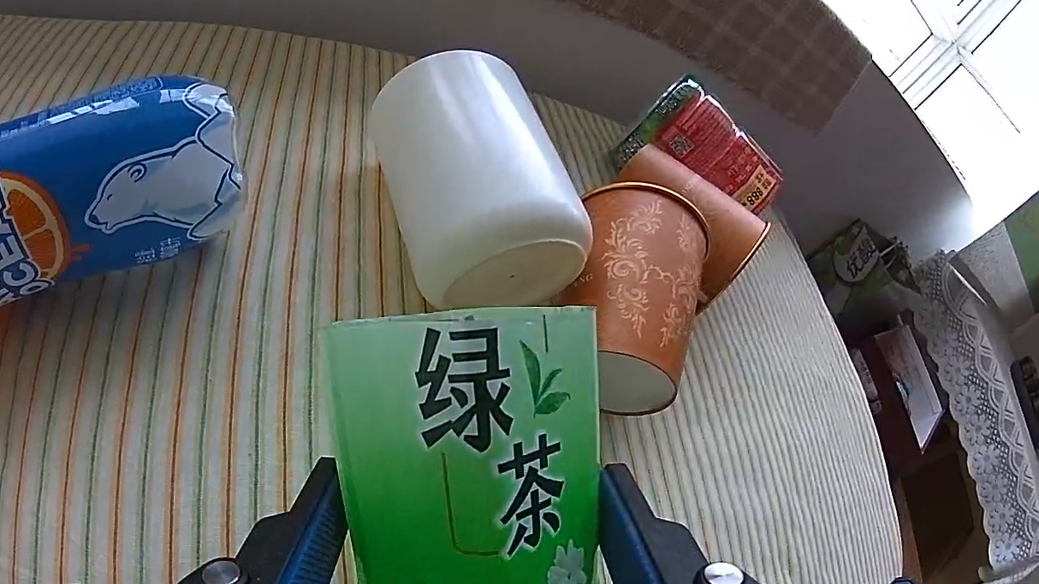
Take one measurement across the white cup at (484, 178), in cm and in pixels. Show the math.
Actual size ≈ 6.8 cm
Endpoints: (394, 206), (559, 156)
Size in pixels = √((559 - 394)² + (206 - 156)²) = 172 px
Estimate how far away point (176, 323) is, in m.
0.170
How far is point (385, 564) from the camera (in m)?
0.098
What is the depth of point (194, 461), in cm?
15.2
